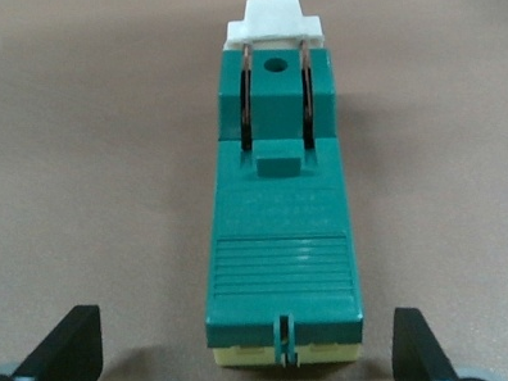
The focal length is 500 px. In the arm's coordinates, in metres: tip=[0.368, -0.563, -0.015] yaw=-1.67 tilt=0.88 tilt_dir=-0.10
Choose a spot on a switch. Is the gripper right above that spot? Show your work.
Switch: pixel (281, 220)
Going straight down, the gripper lands at: (247, 335)
Gap right in the picture ≈ 0.012 m
Gap up in the picture ≈ 0.021 m
Picture right, in the arm's axes = (cos(yaw), sin(yaw)) = (cos(-1.67), sin(-1.67)) = (-0.099, -0.995)
Picture up, in the arm's axes = (-sin(yaw), cos(yaw)) = (0.995, -0.099)
Move = gap right × picture right + gap up × picture up = 0.012 × (-0.099, -0.995) + 0.021 × (0.995, -0.099) = (0.020, -0.014) m
Target = tip + move = (0.368, -0.563) + (0.020, -0.014) = (0.388, -0.577) m
Length of the move = √(0.020² + (-0.014)²) = 0.024 m
Lined up (within 0.02 m)? 0.024 ≥ 0.02, so no
